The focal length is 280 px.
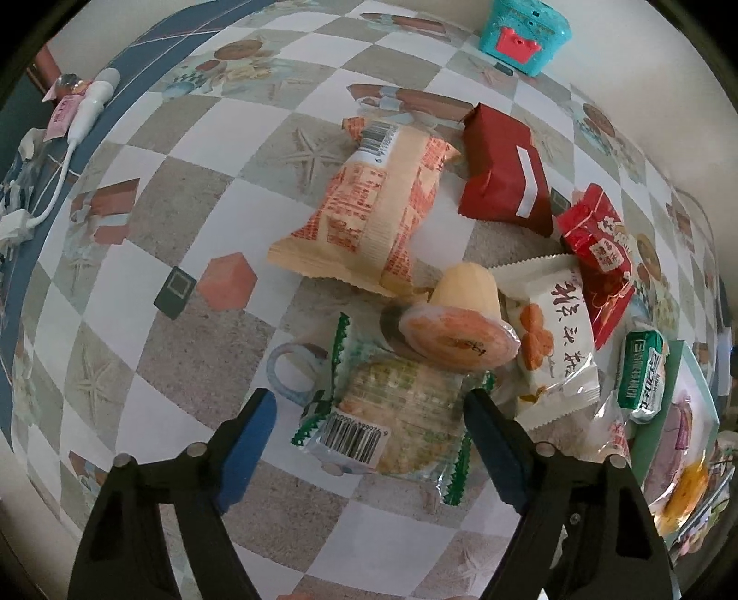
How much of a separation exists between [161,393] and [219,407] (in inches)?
1.46

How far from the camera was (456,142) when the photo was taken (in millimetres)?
152

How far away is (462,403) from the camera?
109 mm

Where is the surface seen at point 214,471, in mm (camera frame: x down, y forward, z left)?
(42, 60, 41)

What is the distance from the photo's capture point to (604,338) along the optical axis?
0.419ft

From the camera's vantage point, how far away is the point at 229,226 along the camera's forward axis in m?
0.132

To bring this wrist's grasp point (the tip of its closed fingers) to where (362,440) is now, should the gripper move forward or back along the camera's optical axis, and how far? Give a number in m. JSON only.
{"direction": "back", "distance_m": 0.028}

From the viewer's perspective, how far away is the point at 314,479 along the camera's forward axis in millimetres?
119

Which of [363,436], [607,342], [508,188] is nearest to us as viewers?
[363,436]

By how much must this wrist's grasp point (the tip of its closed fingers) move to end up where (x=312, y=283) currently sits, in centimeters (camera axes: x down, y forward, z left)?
(-5.1, 0.1, 2.6)

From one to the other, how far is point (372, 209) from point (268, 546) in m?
0.173

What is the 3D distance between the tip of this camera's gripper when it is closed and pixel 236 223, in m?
0.108

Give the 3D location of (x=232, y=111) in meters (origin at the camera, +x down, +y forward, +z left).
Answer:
(-0.143, 0.142, 0.094)

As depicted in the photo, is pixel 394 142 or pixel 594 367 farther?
pixel 594 367

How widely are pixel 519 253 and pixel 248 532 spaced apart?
21.9cm

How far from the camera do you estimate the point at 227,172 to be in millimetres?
135

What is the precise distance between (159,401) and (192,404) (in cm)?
2.2

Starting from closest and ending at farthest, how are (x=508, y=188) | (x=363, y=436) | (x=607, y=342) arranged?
(x=363, y=436) → (x=508, y=188) → (x=607, y=342)

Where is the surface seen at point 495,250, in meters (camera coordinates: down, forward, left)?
(-0.037, 0.144, -0.071)

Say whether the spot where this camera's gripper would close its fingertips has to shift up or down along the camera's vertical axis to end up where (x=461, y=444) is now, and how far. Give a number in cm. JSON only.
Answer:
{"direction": "down", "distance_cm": 1.8}

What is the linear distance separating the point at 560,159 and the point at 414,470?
0.782 feet

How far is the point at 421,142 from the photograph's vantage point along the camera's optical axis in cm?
10.9

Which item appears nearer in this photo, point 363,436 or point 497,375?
point 363,436

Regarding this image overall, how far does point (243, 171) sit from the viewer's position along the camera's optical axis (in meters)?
0.136

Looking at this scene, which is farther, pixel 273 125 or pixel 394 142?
pixel 273 125

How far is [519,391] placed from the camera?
12.2cm

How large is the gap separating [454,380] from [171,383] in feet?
0.451
